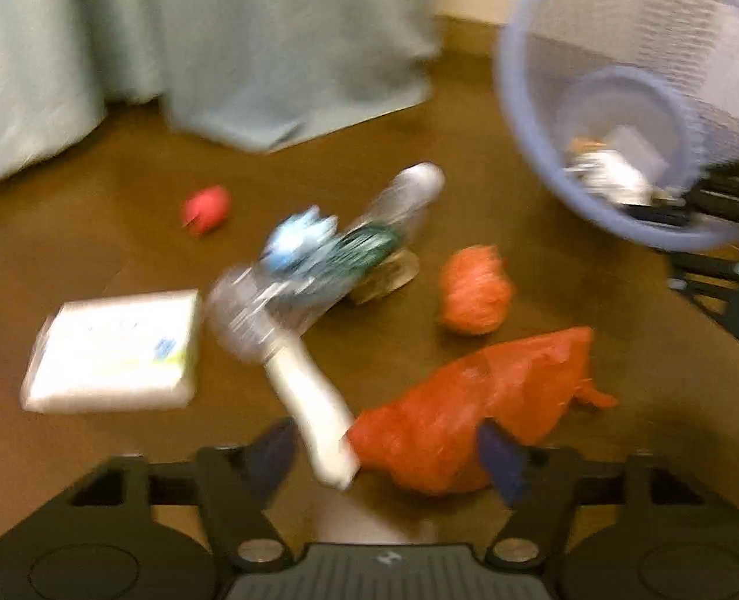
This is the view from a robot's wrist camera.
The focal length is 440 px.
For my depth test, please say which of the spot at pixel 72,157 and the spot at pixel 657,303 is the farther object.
The spot at pixel 72,157.
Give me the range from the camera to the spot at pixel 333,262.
11.1 in.
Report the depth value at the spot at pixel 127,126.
21.6 in.
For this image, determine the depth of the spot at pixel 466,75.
25.6 in.
